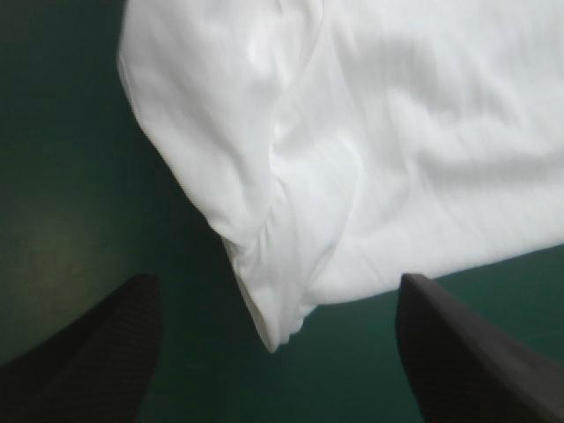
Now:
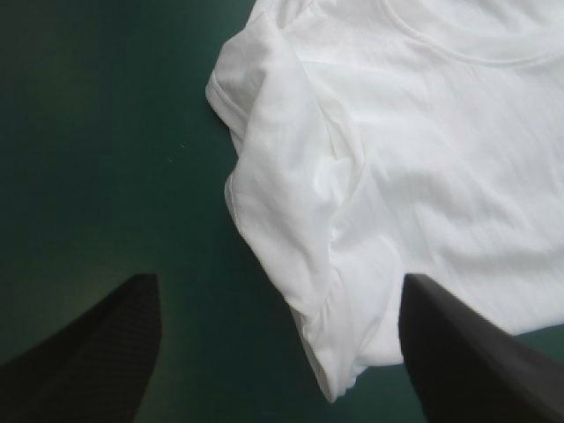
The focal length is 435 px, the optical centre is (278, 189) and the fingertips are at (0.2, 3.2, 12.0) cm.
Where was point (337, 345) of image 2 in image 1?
[279, 281]
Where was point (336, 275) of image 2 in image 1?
[279, 189]
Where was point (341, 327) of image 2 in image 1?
[285, 259]
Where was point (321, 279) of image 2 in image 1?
[258, 195]
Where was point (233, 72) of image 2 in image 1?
out of view
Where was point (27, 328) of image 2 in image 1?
out of view
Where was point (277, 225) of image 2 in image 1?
[194, 115]
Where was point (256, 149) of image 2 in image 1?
out of view
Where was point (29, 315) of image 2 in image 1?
out of view
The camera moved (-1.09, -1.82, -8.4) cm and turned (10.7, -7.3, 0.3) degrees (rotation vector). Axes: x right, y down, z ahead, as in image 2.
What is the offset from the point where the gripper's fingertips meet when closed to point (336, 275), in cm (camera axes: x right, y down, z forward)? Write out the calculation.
In image 1: (279, 189)
Lens distortion: small
Without the rotation = (279, 189) rotated by (-10.7, 7.3, -0.3) degrees = (336, 272)
Shift in y = 272 − 275 = -3 px, too small to triangulate
Depth by eye ≈ 26.4 cm
Right of the camera = (x − centre x) × depth ÷ focal length = (336 − 278) × 26.4 ÷ 435 = 3.5 cm
Down from the camera = (y − centre y) × depth ÷ focal length = (275 − 189) × 26.4 ÷ 435 = 5.2 cm
Offset = (right, down, depth) − fingertips = (3.5, 5.2, 26.4) − (0.2, 3.2, 12.0) = (3.3, 2.0, 14.4) cm
Between the fingers? no
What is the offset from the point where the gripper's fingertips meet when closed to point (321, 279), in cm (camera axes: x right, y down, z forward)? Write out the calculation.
In image 1: (258, 195)
Lens distortion: small
Without the rotation = (258, 195) rotated by (-10.7, 7.3, -0.3) degrees = (314, 278)
Shift in x = 314 − 321 = -7 px, too small to triangulate
Depth by eye ≈ 25.7 cm
Right of the camera = (x − centre x) × depth ÷ focal length = (321 − 278) × 25.7 ÷ 435 = 2.5 cm
Down from the camera = (y − centre y) × depth ÷ focal length = (279 − 189) × 25.7 ÷ 435 = 5.3 cm
Offset = (right, down, depth) − fingertips = (2.5, 5.3, 25.7) − (0.2, 3.2, 12.0) = (2.3, 2.1, 13.7) cm
Between the fingers? no
